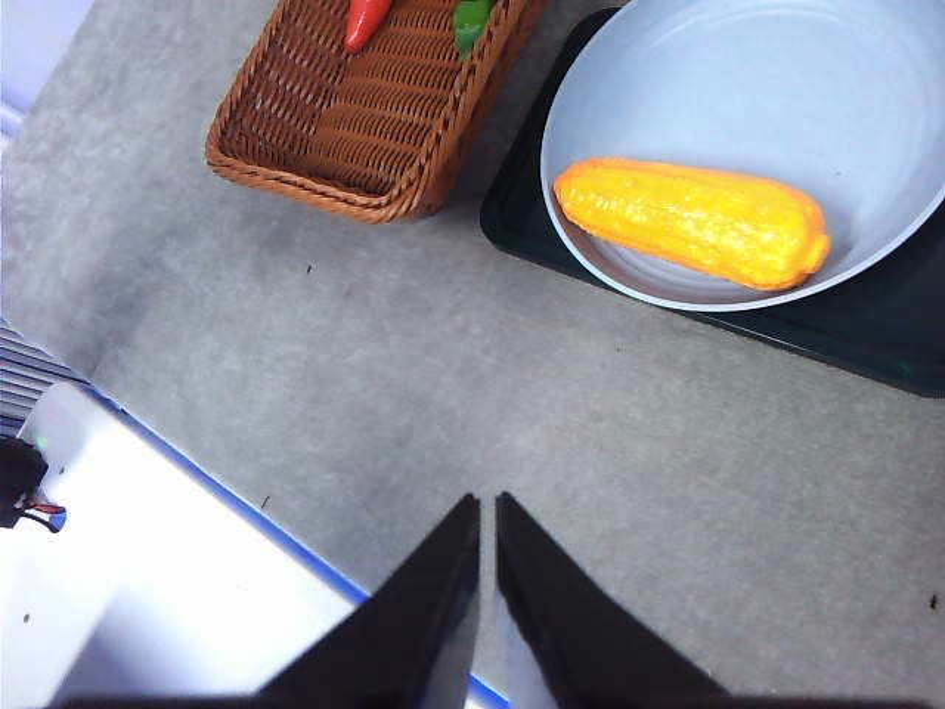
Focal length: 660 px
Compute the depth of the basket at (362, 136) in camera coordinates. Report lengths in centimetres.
46.2 cm
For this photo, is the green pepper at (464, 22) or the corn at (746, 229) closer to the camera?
the corn
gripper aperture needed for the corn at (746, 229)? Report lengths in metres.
0.044 m
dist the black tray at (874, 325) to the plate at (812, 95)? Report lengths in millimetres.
125 mm
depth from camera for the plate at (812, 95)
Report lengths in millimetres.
335 mm
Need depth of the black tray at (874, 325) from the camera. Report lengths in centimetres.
29.2 cm
